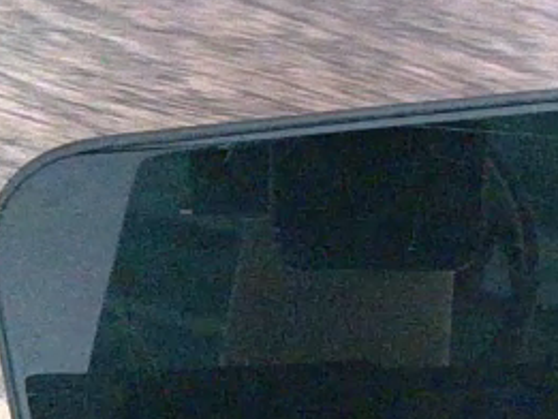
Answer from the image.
| farther from viewpoint the point at (283, 52) vs the point at (422, 146) | The point at (283, 52) |
| camera depth of the point at (529, 56) | 12 cm |
| the point at (492, 129) depth value | 9 cm |
